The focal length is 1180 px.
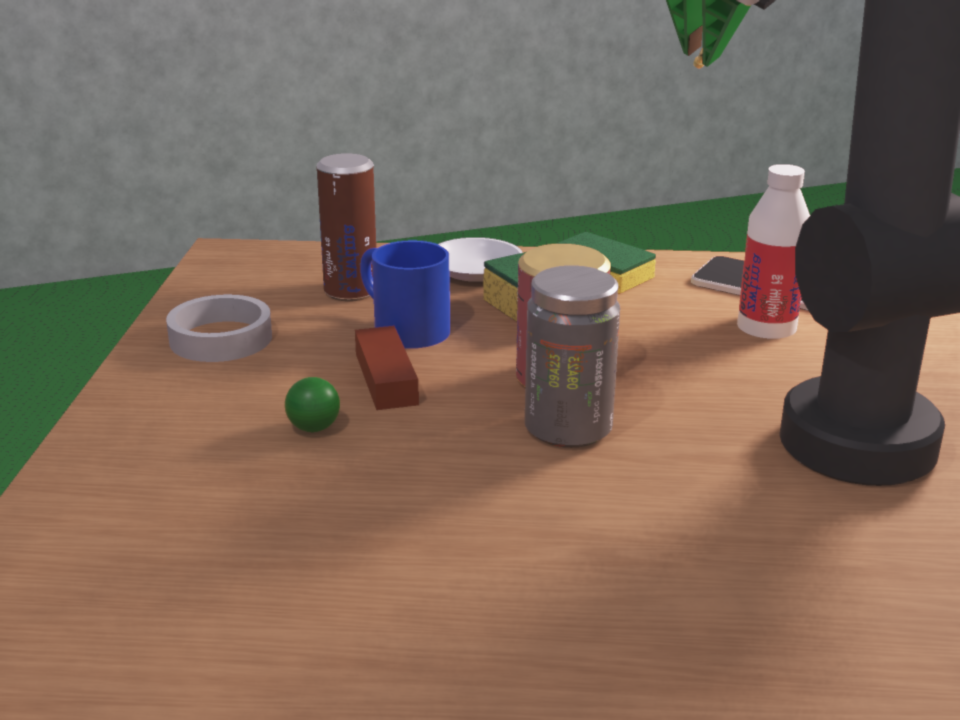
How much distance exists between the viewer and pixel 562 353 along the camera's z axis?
2.820ft

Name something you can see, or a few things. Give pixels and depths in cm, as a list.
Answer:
- mug (410, 290): 102.7 cm

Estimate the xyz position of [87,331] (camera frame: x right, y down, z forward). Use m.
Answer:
(-1.028, -0.075, 3.090)

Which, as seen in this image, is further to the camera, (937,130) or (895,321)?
(895,321)

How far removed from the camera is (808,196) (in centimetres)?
409.1

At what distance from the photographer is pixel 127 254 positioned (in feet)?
11.23

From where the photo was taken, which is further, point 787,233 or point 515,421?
point 787,233

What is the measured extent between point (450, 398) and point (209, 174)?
8.581ft

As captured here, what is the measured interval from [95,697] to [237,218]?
2.94 m

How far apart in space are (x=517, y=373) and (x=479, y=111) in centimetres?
274.2

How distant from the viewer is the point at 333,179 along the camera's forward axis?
3.562 ft

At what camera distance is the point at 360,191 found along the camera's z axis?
1.09 metres

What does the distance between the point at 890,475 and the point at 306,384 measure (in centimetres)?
43.5

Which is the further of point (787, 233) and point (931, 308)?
point (787, 233)

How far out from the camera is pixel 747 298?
107.3cm

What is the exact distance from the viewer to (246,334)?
3.373ft

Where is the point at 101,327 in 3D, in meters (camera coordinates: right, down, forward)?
(-0.998, -0.086, 3.112)

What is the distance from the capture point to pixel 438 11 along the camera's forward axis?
3.44 meters
